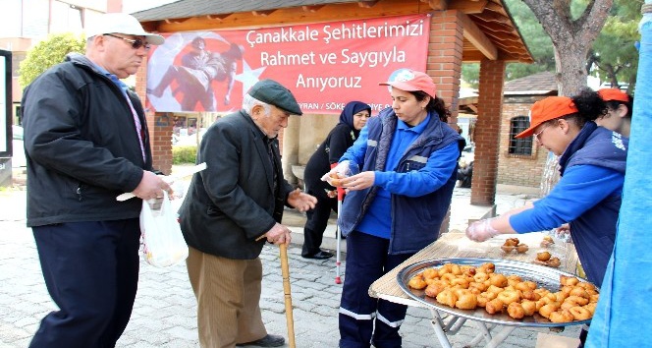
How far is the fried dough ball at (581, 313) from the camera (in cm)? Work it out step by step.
Endpoints: (569, 312), (592, 312)
True span ≈ 8.6 cm
Span in pixels = 592 - 569 = 23 px
Focal length ≈ 520 px
Distance = focal length × true span / span in pixels = 520 × 8.6 / 23 = 194.4 cm
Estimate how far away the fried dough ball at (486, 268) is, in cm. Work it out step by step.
Endpoints: (477, 268), (495, 268)
True span ≈ 9.3 cm
Span in pixels = 495 - 477 = 18 px
Distance = focal length × true span / span in pixels = 520 × 9.3 / 18 = 268.7 cm
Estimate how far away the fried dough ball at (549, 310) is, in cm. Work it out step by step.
Endpoints: (554, 302), (542, 316)
True span ≈ 7.5 cm
Span in pixels = √((554 - 542)² + (316 - 302)²) = 18 px
Distance = focal length × true span / span in pixels = 520 × 7.5 / 18 = 216.7 cm
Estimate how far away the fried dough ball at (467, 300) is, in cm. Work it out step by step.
Endpoints: (455, 302), (477, 302)
True span ≈ 8.9 cm
Span in pixels = 477 - 455 = 22 px
Distance = focal length × true span / span in pixels = 520 × 8.9 / 22 = 210.4 cm
